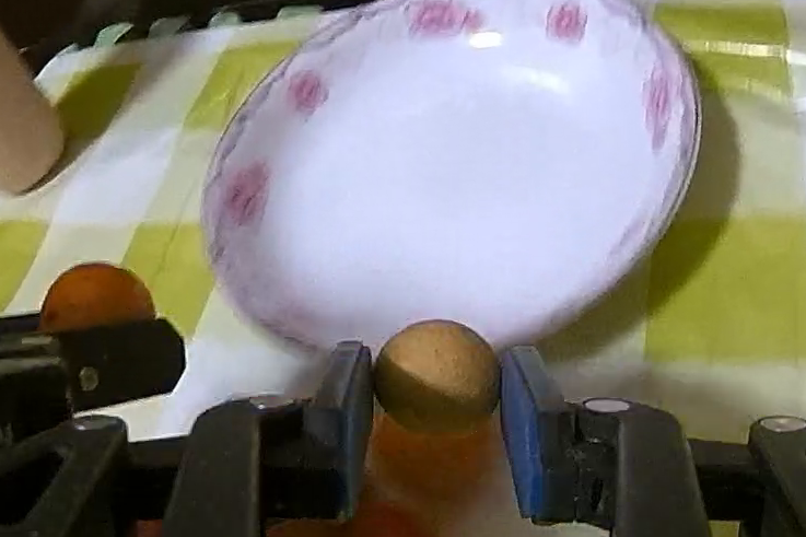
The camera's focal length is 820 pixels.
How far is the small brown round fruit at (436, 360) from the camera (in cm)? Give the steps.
True size ≈ 2.0 cm
Endpoints: (436, 320), (436, 432)
Size in the image = 432 - 320 = 112 px
Distance = focal length * true size / size in the image = 820 * 2.0 / 112 = 14.6 cm
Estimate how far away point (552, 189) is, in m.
0.294
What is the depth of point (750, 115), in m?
0.292
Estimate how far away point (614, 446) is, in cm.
9.8
